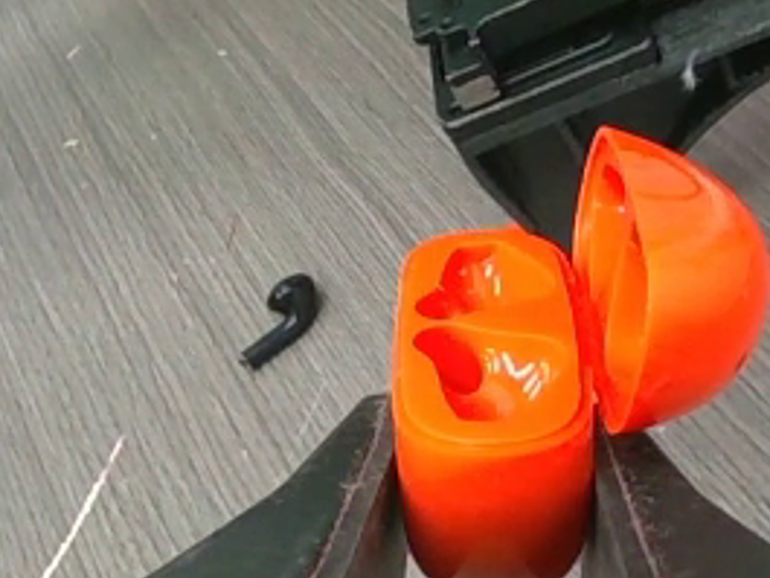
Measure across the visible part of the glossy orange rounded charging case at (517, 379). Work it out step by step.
Real size ≈ 4.6 cm
Endpoints: (405, 510), (699, 169)
Size in pixels = sqrt((699 - 405)^2 + (510 - 169)^2) = 450 px
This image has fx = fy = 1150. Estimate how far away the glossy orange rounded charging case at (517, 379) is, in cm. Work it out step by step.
Distance from the camera = focal length * real size / size in pixels = 1150 * 4.6 / 450 = 11.8 cm
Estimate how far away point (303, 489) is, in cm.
11.1
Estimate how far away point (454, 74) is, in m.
0.239
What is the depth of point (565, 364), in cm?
11.7
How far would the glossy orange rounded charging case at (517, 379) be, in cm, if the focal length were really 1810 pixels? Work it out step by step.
Distance from the camera = focal length * real size / size in pixels = 1810 * 4.6 / 450 = 18.5 cm
